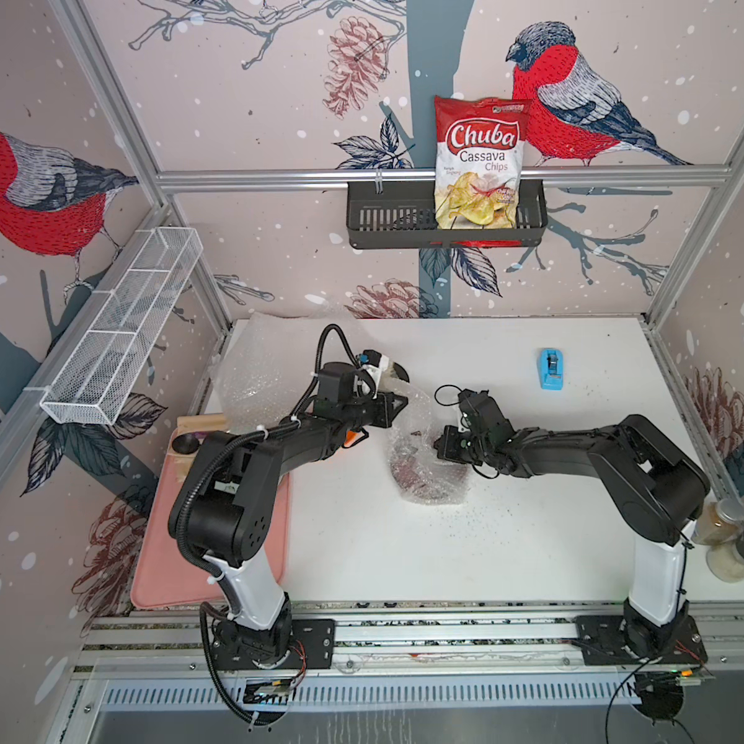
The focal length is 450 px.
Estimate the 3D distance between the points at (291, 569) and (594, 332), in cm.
92.0
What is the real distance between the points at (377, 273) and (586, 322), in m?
0.59
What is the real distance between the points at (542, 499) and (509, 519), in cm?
8.1
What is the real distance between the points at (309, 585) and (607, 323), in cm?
96.4
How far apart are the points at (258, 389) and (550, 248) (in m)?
0.77
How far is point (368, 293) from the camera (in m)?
1.21
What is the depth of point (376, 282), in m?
1.18
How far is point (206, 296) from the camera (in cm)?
117.2
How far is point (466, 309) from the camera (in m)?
1.24
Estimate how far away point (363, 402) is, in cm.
83.8
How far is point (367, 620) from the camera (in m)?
0.78
